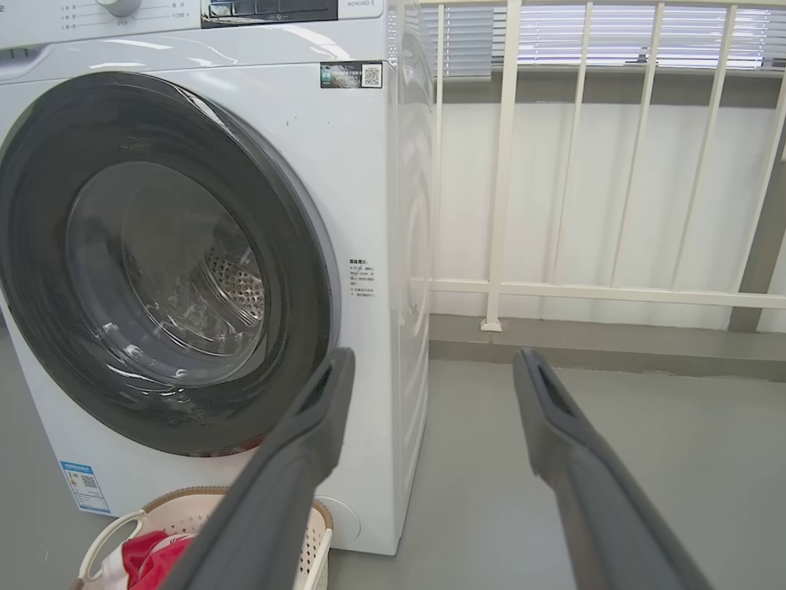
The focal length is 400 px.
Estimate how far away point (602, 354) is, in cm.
133.1
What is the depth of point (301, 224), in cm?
43.6
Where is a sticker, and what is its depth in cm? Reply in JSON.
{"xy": [343, 74], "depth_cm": 42.2}
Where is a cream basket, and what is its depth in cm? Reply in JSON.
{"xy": [176, 513], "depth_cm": 63.0}
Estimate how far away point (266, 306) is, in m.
0.506
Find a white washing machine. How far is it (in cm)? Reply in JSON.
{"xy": [190, 136], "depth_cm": 42.7}
